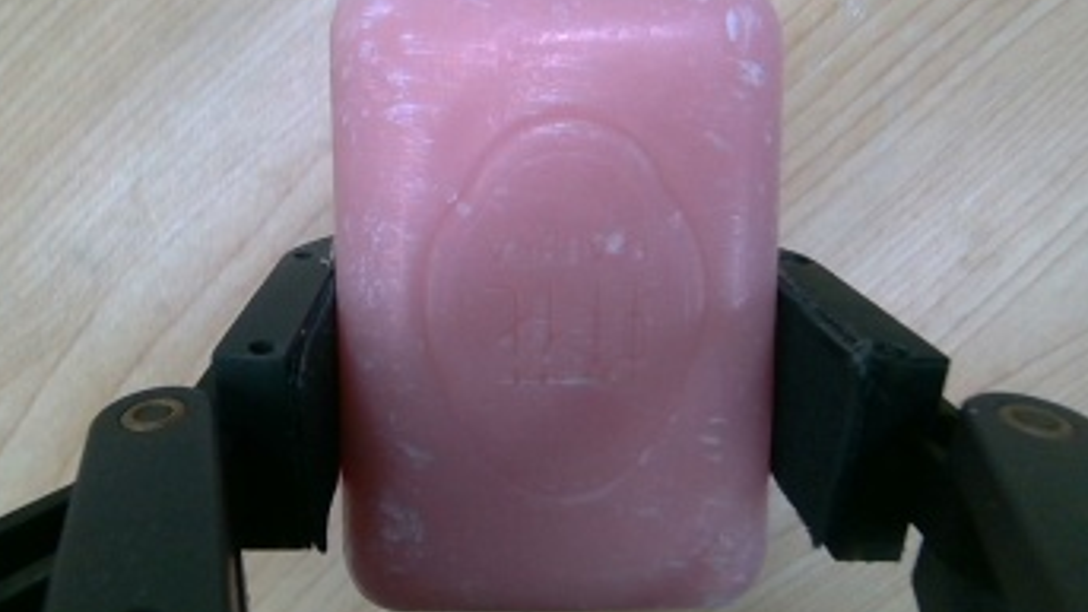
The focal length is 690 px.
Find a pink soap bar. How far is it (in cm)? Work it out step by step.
Position in the image: (559, 96)
Edge pixels: (340, 291), (772, 291)
Size in pixels = 772 − 340 = 432 px
True size ≈ 4.4 cm
Depth = focal length × true size / size in pixels = 690 × 4.4 / 432 = 7.0 cm
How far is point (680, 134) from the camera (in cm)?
6.5
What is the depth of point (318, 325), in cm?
6.9
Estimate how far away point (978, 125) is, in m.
0.138
